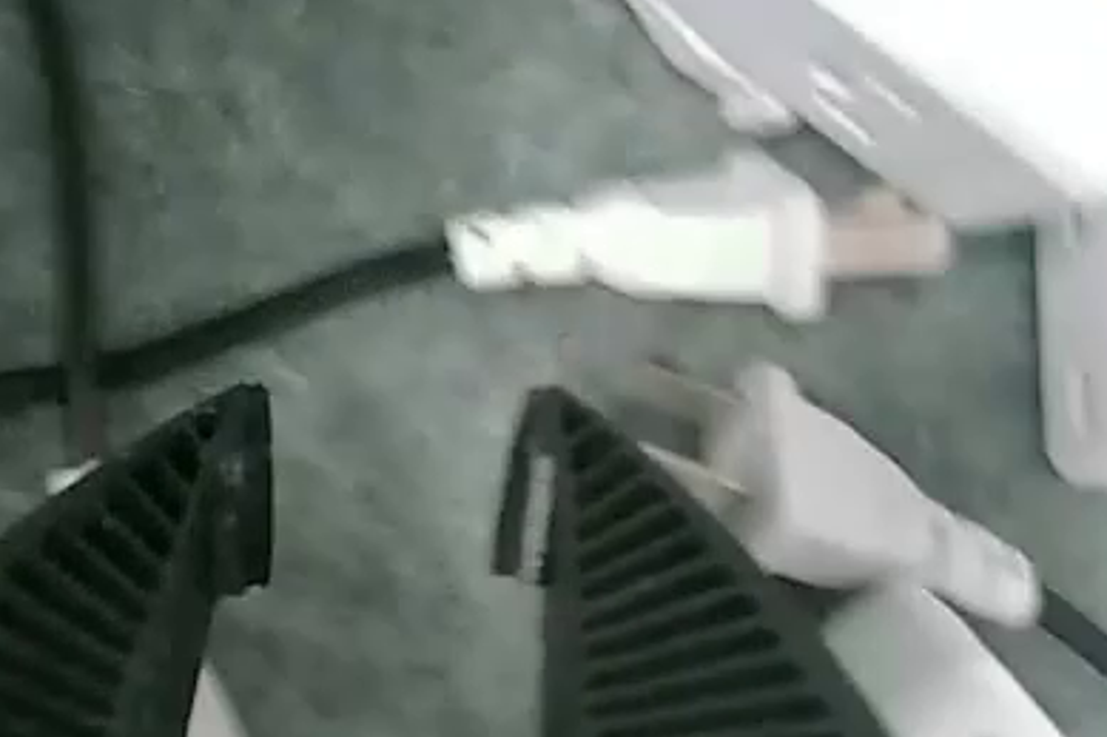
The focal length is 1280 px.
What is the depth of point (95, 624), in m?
0.095
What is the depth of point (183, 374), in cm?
14.6
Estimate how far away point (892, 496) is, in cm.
14.4
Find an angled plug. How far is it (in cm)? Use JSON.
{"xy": [809, 490], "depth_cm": 13.8}
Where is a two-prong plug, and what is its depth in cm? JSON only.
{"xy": [695, 240], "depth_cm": 13.8}
